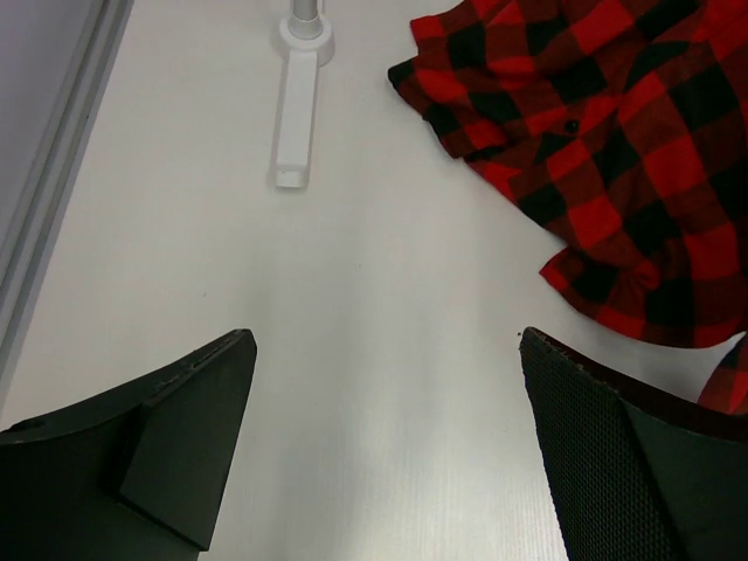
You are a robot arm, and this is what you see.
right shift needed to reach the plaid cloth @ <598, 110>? yes
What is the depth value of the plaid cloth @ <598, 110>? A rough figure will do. roughly 42 cm
